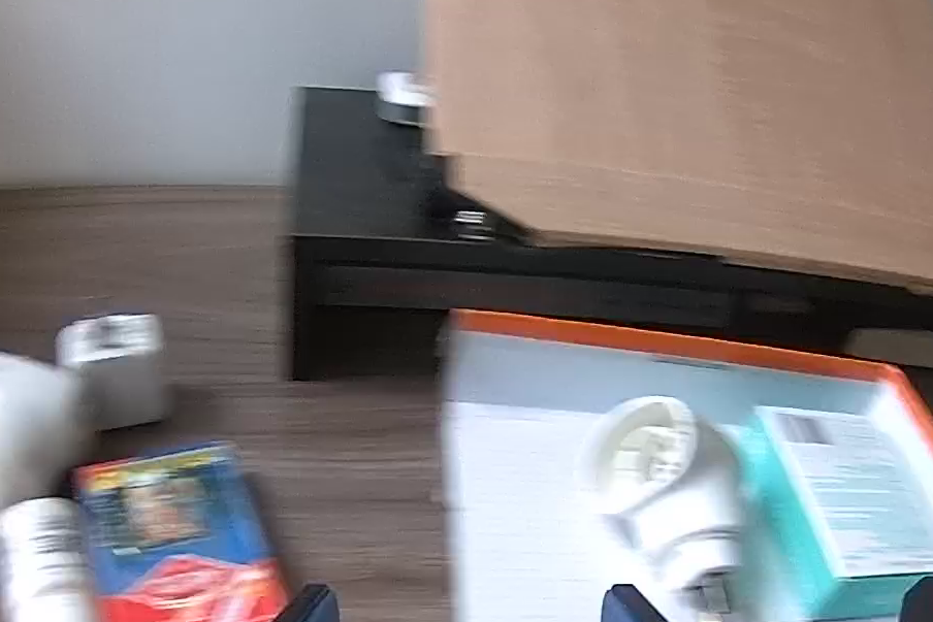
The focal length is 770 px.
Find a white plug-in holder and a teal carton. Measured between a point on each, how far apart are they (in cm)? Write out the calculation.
White plug-in holder: pixel (661, 468), depth ≈ 27.2 cm
Teal carton: pixel (844, 511), depth ≈ 29.1 cm
Difference in the image plane ≈ 8.8 cm
Depth difference = 29.1 - 27.2 = 1.9 cm
Total distance = √(difference in the image plane² + depth difference²) = √(8.8² + 1.9²) = 9.0 cm
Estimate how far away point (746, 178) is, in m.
0.348
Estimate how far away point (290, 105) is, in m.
0.458
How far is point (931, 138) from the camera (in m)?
0.396
